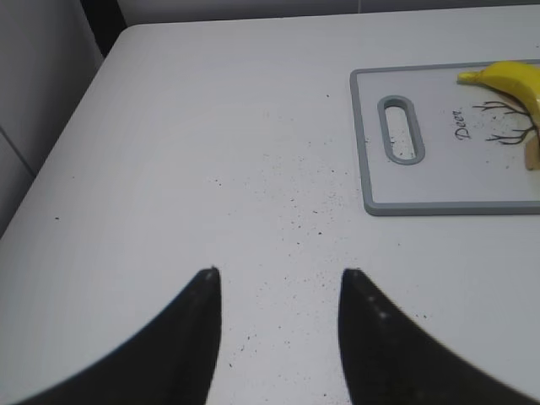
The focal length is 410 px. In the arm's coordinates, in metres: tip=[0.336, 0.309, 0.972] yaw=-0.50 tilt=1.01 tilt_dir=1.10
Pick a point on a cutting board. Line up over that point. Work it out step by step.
Cutting board: pixel (446, 202)
Where the gripper would land: below the picture
Gap right in the picture ≈ 0.151 m
Gap up in the picture ≈ 0.183 m
Picture right, in the arm's axes = (cos(yaw), sin(yaw)) = (cos(-0.50), sin(-0.50)) = (0.878, -0.479)
Picture up, in the arm's axes = (-sin(yaw), cos(yaw)) = (0.479, 0.878)
Move = gap right × picture right + gap up × picture up = 0.151 × (0.878, -0.479) + 0.183 × (0.479, 0.878) = (0.220, 0.088) m
Target = tip + move = (0.336, 0.309) + (0.220, 0.088) = (0.556, 0.397) m
Distance to move = √(0.220² + 0.088²) = 0.237 m
Lined up before the move (within 0.02 m)? 0.237 ≥ 0.02, so no
